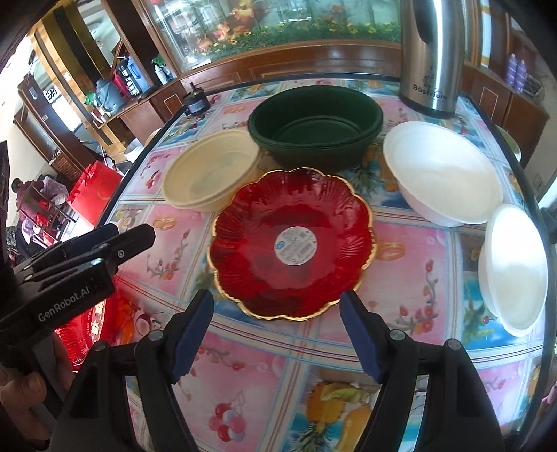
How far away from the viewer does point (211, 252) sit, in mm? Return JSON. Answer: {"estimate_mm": 207}
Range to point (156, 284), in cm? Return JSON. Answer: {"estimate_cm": 23.9}
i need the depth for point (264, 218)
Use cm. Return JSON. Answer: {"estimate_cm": 23.6}
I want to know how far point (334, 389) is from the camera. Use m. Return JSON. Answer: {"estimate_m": 0.142}
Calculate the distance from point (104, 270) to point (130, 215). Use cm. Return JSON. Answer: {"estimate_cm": 32.1}
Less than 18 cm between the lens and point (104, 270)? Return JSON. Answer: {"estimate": true}
